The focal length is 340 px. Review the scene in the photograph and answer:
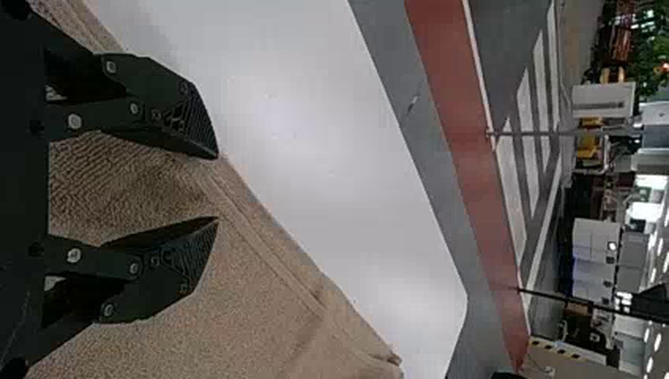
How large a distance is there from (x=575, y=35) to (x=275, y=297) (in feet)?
28.110

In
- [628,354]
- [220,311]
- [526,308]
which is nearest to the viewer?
[220,311]

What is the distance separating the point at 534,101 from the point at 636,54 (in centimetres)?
611.0

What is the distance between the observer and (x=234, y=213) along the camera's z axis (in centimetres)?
23.5

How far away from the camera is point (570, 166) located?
734.2 cm

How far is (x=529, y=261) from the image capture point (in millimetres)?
5047

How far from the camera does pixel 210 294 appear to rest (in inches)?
8.94

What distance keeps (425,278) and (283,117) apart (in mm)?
331

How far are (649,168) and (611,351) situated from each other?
16.863ft

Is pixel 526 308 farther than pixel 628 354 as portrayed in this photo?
No

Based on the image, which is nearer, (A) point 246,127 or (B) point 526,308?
(A) point 246,127

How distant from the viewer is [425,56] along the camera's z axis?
6.967ft

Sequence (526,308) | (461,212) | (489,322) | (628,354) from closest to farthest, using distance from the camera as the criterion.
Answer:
1. (461,212)
2. (489,322)
3. (526,308)
4. (628,354)

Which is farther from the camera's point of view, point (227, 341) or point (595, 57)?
point (595, 57)

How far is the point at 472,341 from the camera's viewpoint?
132.25 inches

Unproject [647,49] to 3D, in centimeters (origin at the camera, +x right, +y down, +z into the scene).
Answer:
(748.7, -330.8, 811.1)

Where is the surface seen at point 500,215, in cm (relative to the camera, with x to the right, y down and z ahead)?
(184.4, 30.5, 377.4)

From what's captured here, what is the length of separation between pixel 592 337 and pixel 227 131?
8697 millimetres

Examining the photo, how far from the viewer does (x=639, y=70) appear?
7678 mm

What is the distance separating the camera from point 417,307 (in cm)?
47.4

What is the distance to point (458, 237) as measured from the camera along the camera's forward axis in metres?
2.828

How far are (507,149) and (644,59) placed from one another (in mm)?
7245

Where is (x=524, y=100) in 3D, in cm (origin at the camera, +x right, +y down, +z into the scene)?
(235.6, -108.9, 420.9)
